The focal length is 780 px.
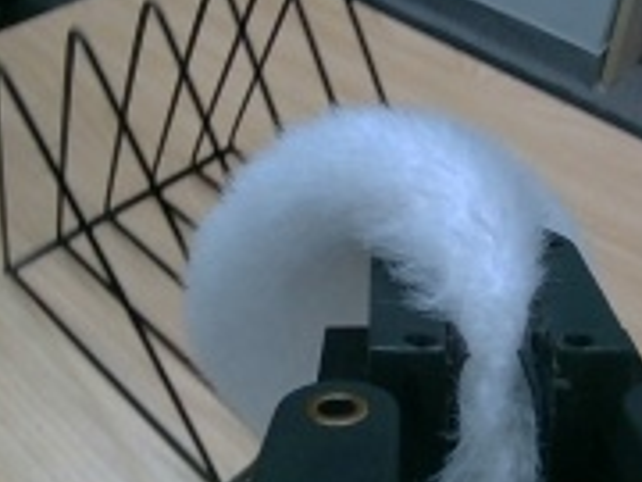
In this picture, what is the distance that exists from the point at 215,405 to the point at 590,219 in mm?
251

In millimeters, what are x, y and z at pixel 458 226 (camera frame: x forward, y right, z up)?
(94, 17, 2)

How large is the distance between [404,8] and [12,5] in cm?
84.6

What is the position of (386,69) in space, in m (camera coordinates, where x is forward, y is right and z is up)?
(0.585, 0.051, 0.130)

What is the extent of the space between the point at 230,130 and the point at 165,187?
6.7cm

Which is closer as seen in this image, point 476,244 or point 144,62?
point 476,244

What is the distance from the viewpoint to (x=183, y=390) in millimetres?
389

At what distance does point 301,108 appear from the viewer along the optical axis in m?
0.551

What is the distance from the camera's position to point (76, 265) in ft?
1.476

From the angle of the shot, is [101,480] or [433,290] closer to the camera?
[433,290]

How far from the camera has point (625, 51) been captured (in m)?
1.544

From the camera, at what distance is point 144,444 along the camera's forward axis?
369mm

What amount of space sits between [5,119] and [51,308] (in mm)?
180

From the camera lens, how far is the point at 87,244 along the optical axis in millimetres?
462

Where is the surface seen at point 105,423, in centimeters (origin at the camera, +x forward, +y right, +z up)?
(37.8, -10.0, -8.6)

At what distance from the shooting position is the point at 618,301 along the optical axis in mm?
421

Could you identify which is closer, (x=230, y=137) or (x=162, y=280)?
(x=162, y=280)

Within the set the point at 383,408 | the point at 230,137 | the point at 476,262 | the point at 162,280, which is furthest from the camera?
the point at 230,137

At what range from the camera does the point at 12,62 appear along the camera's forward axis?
1.949 ft

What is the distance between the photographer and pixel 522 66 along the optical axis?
1.631 metres

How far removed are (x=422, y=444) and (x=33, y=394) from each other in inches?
13.57

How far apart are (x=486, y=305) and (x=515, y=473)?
0.063ft

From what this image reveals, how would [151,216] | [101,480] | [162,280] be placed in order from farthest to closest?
[151,216]
[162,280]
[101,480]
